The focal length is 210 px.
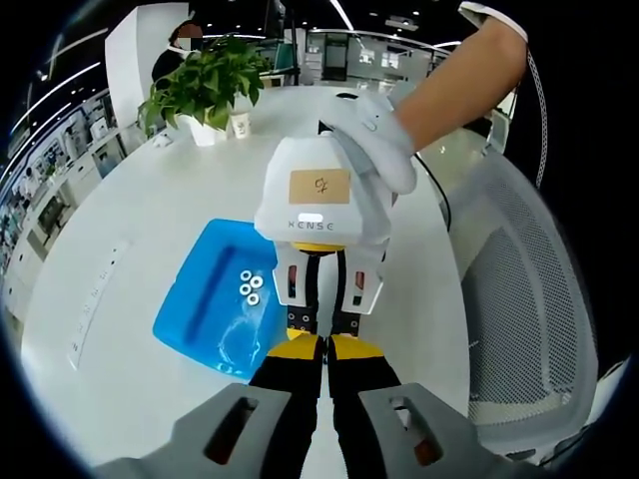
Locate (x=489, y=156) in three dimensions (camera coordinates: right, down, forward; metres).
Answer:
(0.289, -0.147, 0.260)

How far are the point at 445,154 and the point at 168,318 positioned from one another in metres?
2.997

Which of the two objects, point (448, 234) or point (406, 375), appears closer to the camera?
point (406, 375)

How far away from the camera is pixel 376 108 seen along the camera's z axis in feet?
0.271

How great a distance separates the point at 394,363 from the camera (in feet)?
0.620

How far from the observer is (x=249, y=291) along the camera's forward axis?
23.7 cm

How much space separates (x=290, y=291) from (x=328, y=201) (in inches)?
3.98

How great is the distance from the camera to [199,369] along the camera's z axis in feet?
0.561

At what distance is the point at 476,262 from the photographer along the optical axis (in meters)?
0.274

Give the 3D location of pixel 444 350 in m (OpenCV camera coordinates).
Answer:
(0.143, 0.130, 0.194)

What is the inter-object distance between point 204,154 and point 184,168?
0.249 ft

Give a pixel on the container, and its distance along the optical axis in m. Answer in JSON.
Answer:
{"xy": [191, 319], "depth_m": 0.203}

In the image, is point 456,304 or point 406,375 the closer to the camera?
point 406,375

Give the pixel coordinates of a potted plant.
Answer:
[205,90]

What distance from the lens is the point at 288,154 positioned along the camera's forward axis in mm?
92

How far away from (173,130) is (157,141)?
218mm

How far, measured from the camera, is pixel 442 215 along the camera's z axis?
0.355 meters

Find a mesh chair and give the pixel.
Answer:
[529, 300]

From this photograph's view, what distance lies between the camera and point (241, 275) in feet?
0.824

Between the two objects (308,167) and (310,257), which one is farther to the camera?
(310,257)
